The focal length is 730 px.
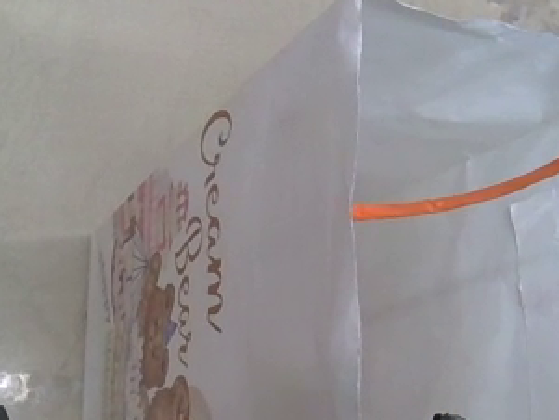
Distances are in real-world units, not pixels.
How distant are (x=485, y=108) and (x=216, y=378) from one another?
0.451ft

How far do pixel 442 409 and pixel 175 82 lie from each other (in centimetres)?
28.6

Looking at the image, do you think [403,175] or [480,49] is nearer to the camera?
[480,49]

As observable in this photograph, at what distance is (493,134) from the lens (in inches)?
11.31

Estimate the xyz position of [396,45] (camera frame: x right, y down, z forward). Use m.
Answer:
(0.037, -0.051, 0.239)

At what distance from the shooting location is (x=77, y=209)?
1.404 feet

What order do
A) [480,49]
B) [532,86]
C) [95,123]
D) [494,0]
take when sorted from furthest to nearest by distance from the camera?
[494,0] → [95,123] → [532,86] → [480,49]

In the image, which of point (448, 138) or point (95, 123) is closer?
point (448, 138)

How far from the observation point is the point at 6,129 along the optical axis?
0.423 metres

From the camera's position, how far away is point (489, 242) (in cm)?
29.3

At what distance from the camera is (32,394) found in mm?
385

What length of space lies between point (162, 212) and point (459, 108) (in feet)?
0.422

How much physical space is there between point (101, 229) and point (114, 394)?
0.339ft

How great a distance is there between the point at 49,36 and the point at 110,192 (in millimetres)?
103

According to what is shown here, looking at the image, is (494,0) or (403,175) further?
(494,0)

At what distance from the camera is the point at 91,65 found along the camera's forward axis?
18.10 inches

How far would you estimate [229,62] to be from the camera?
50.7 centimetres

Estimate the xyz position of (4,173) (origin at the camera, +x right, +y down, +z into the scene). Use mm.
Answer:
(-157, -20, 415)

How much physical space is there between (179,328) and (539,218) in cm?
14.1

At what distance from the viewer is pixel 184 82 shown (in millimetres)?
486

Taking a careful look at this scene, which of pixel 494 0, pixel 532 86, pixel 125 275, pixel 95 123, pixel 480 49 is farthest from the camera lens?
pixel 494 0

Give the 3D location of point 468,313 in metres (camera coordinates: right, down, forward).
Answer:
(0.077, 0.042, 0.294)

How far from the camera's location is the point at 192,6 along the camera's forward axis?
0.506 meters
